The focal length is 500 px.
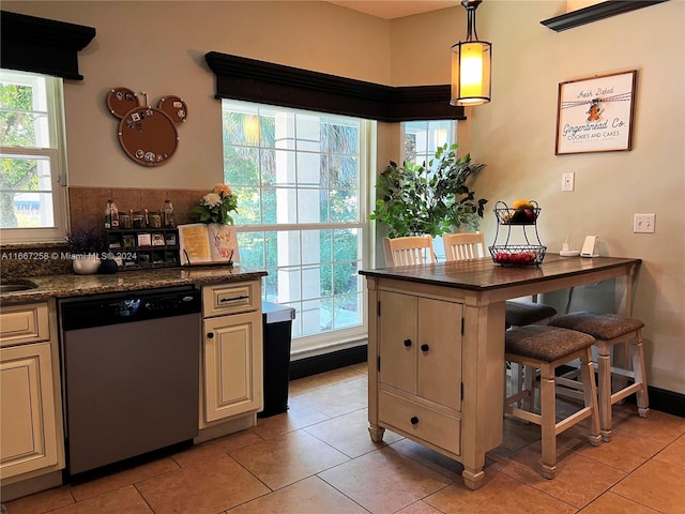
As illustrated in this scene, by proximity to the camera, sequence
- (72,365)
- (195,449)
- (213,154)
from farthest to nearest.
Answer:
(213,154) → (195,449) → (72,365)

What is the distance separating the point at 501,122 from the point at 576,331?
171cm

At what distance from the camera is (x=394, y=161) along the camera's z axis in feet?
13.0

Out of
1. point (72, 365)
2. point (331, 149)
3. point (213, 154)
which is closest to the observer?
point (72, 365)

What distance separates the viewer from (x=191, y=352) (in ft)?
7.94

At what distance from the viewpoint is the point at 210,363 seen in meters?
2.50

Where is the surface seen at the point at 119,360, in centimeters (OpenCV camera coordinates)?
(-99, 46, 221)

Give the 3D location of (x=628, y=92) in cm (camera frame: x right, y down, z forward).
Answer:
(170, -97, 294)

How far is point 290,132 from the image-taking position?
3.48 m

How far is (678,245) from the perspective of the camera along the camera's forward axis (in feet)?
9.27

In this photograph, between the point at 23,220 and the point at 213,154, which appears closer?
the point at 23,220

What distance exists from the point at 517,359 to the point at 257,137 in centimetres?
216

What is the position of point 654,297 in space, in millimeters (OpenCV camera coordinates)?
(1852, 238, 2945)

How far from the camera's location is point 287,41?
10.9 feet

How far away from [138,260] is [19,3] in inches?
53.0

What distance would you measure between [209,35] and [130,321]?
1796 mm

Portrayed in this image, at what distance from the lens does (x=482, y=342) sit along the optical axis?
2.08m

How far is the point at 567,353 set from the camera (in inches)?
88.1

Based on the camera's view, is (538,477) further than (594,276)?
No

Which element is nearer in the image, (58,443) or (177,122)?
(58,443)

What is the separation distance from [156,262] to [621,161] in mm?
2796

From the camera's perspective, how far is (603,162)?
10.1ft

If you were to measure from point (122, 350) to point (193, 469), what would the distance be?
0.65 metres
